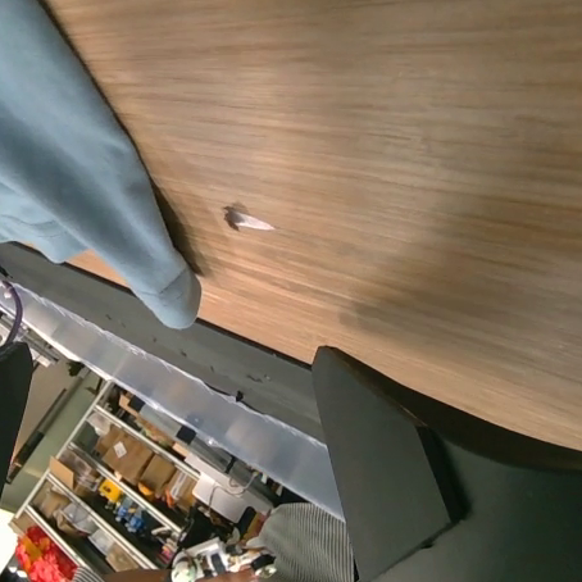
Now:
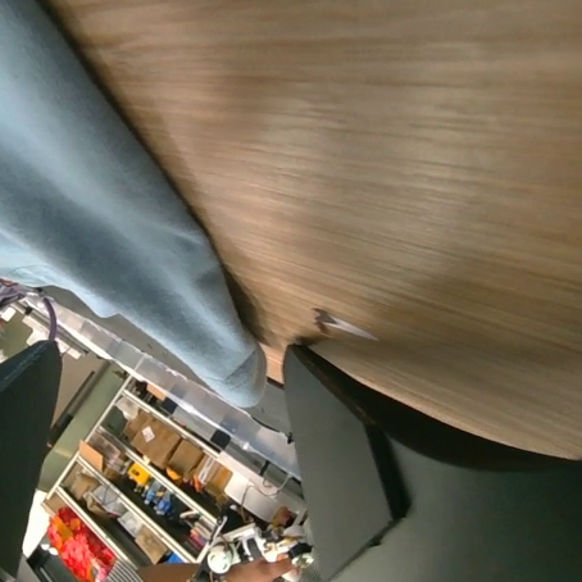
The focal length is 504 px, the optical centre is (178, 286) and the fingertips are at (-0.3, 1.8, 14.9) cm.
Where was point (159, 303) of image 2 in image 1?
[98, 217]
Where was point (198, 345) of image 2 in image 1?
[132, 257]
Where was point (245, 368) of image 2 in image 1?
[177, 285]
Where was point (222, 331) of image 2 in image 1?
[153, 242]
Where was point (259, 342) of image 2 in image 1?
[193, 271]
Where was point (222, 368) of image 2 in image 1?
[155, 281]
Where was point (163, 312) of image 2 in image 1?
[101, 225]
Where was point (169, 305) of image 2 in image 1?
[107, 220]
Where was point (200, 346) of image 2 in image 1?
[134, 258]
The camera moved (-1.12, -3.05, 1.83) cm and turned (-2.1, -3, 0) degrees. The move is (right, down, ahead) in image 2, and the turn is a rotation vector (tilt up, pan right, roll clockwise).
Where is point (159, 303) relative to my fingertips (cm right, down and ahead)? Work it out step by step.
Same point in image 1: (98, 217)
Lens distortion: small
Corrected for the turn = (98, 217) rotated by (2.1, 3, 0) degrees = (124, 199)
Parallax in y = 199 - 303 = -104 px
Pixels from centre = 199 - 286 = -87 px
Depth = (focal length * move down - pixels from centre * move ahead) / parallax = (504 * (-3.05) - (-87) * 1.83) / (-104) = (-1537.2 - (-159.21)) / (-104) = -1377.99 / (-104) = 13.2 cm
Right of the camera = (x - centre x) * depth / focal length = (159 - 178) * 13.2 / 504 = -0.5 cm
Down from the camera = (y - centre y) * depth / focal length = (303 - 286) * 13.2 / 504 = 0.4 cm
From the fingertips = (right, down, depth) - fingertips = (-0.5, 0.4, 13.2) - (-0.3, 1.8, 14.9) = (-0.2, -1.4, -1.7) cm
Between the fingers? no
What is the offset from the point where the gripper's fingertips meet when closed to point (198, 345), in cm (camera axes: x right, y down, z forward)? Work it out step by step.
Same point in image 1: (132, 257)
Lens distortion: small
Corrected for the turn = (132, 257) rotated by (2.1, 3, 0) degrees = (158, 239)
Parallax in y = 239 - 345 = -106 px
Pixels from centre = 239 - 286 = -47 px
Depth = (focal length * move down - pixels from centre * move ahead) / parallax = (504 * (-3.05) - (-47) * 1.83) / (-106) = (-1537.2 - (-86.01)) / (-106) = -1451.19 / (-106) = 13.7 cm
Right of the camera = (x - centre x) * depth / focal length = (198 - 178) * 13.7 / 504 = 0.5 cm
Down from the camera = (y - centre y) * depth / focal length = (345 - 286) * 13.7 / 504 = 1.6 cm
From the fingertips = (right, down, depth) - fingertips = (0.5, 1.6, 13.7) - (-0.3, 1.8, 14.9) = (0.8, -0.2, -1.2) cm
Between the fingers? maybe
